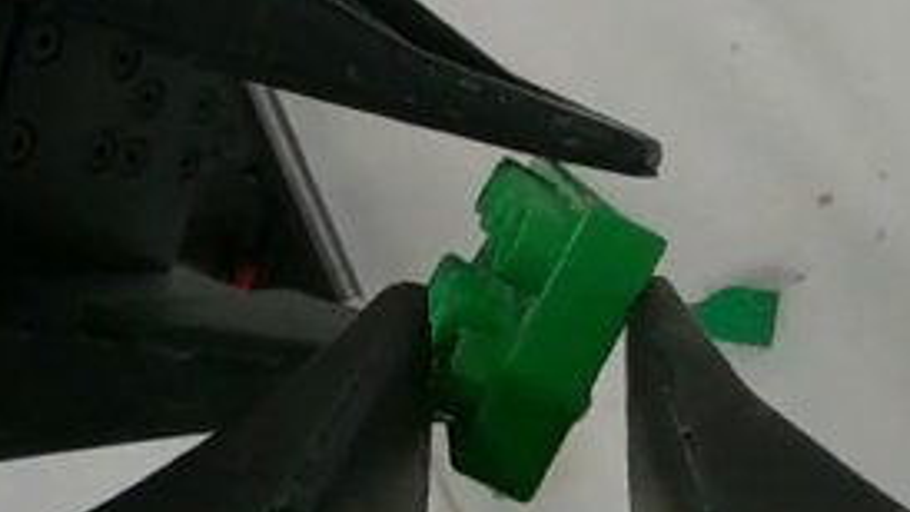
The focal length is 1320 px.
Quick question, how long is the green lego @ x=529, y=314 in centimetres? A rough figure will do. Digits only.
3
